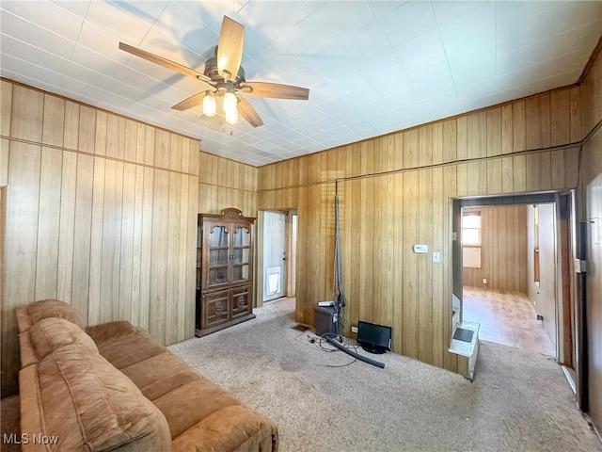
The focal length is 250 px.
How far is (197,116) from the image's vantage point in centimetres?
309

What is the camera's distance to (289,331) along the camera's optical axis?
13.1 feet

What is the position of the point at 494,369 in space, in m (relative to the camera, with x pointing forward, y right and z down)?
(2.95, 2.26, 1.68)

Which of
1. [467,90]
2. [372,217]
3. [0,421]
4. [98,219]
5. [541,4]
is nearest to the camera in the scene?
[541,4]

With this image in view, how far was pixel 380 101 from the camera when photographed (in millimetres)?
2668

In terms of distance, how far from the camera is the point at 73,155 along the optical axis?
277cm

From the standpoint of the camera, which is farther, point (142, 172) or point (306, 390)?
point (142, 172)

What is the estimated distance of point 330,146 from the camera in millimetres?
4062

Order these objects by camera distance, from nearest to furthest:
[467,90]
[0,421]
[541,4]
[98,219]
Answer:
[541,4] < [0,421] < [467,90] < [98,219]

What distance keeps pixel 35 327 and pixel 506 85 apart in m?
4.35

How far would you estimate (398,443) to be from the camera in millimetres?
1894

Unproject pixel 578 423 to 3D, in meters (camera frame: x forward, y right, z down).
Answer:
(2.10, 2.31, 1.65)

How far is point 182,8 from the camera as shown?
62.5 inches

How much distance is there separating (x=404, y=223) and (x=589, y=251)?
1631mm

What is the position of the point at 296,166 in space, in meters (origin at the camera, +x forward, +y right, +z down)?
(4.64, -0.08, -1.10)

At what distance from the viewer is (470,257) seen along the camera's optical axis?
7.66 m

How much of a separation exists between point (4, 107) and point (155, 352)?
2.68m

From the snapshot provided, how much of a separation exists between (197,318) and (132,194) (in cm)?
205

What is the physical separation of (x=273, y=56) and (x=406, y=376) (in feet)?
11.2

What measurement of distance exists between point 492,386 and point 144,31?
4.42 m

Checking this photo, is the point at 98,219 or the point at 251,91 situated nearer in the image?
the point at 251,91

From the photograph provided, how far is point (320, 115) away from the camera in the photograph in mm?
3002

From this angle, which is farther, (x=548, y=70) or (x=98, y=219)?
(x=98, y=219)
